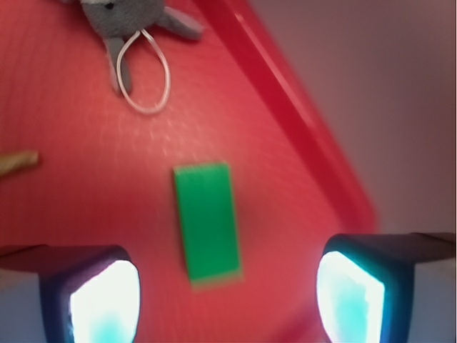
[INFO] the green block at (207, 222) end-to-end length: 0.075 metres
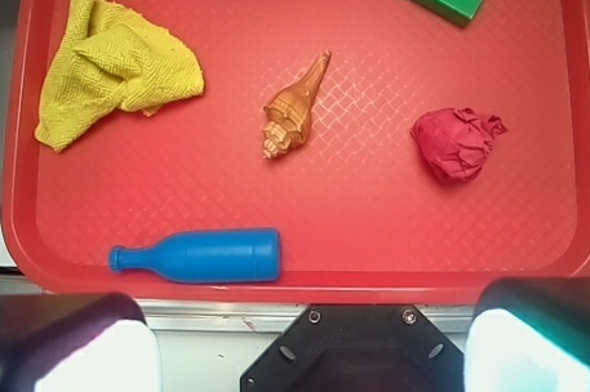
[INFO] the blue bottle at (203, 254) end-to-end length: 0.118 metres
